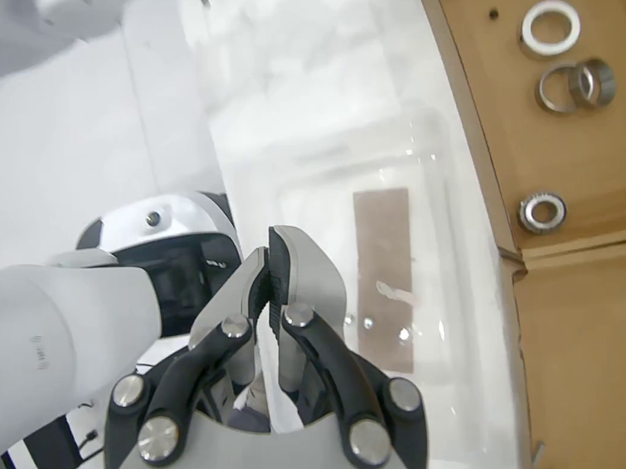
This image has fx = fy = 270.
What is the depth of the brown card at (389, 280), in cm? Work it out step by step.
Real size ≈ 6.4 cm
Opposite edges: (357, 281), (412, 280)
Size in the image = √((412 - 357)² + (281 - 280)²) = 55 px
Depth = focal length · real size / size in the image = 270 · 6.4 / 55 = 31.4 cm
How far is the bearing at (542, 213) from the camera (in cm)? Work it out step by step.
Real size ≈ 4.1 cm
Opposite edges: (542, 192), (542, 234)
Size in the image = 234 - 192 = 42 px
Depth = focal length · real size / size in the image = 270 · 4.1 / 42 = 26.4 cm
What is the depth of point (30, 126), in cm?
142.3
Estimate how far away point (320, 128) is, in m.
0.343
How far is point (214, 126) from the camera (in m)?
0.392
